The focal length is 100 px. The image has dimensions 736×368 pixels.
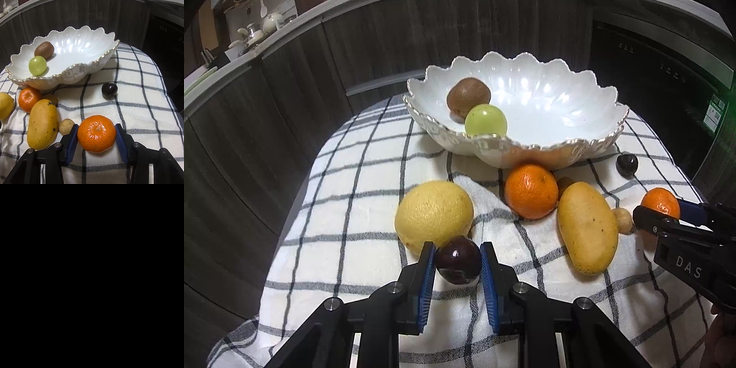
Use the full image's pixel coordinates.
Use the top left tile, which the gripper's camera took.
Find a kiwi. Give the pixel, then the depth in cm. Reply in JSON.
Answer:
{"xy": [44, 50], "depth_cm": 23.2}

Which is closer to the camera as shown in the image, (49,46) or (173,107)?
(173,107)

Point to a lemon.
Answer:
(1,105)

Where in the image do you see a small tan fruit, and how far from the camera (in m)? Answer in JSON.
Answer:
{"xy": [66, 126], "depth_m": 0.120}

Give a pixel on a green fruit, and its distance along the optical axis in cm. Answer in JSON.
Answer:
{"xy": [37, 66], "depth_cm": 19.5}

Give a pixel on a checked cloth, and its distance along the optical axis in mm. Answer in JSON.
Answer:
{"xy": [142, 110], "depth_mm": 154}

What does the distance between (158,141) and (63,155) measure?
0.143 meters

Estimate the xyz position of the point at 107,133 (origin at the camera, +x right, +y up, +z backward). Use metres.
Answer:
(0.015, -0.042, -0.091)

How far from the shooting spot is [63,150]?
0.067 m

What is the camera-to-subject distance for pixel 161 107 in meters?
0.154

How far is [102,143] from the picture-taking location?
0.086m

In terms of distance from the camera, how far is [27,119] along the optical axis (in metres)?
0.145

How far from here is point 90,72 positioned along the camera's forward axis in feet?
0.567

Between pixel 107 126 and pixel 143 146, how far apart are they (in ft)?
0.145

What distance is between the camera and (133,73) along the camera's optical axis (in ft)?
0.727

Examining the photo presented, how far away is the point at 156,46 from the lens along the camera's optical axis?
486 mm

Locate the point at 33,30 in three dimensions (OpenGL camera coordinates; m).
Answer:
(-0.499, 0.532, -0.588)

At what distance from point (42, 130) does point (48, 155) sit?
2.31 inches

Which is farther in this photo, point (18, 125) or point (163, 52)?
point (163, 52)

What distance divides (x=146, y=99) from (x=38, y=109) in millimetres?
191

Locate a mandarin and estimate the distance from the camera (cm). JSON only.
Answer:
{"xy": [97, 133], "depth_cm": 9.1}

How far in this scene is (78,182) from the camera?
84 millimetres

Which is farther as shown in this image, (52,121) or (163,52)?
(163,52)
